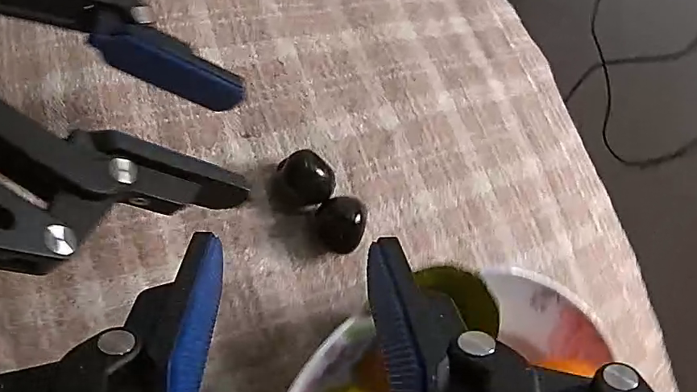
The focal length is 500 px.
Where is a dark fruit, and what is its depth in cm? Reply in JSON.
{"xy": [342, 220], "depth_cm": 19.6}
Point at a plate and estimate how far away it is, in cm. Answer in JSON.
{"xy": [543, 321], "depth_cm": 18.7}
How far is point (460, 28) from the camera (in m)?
0.29
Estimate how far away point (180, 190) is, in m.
0.14
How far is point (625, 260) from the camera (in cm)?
24.5
